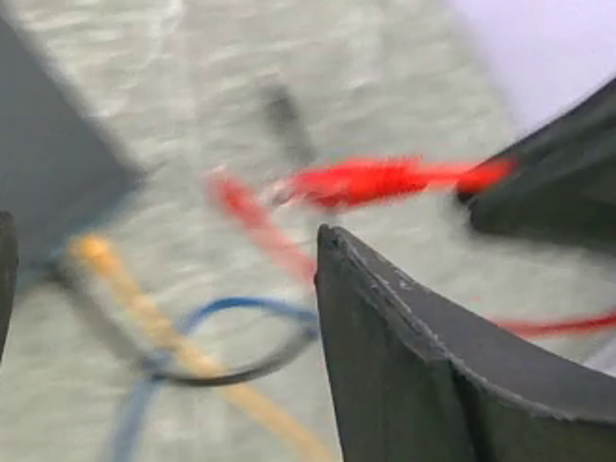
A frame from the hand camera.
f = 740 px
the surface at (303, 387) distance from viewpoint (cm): 56.2
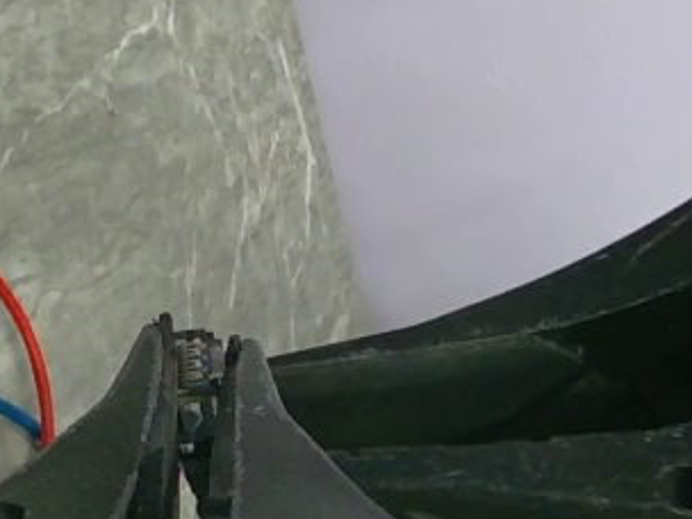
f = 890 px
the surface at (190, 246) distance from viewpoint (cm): 54.0
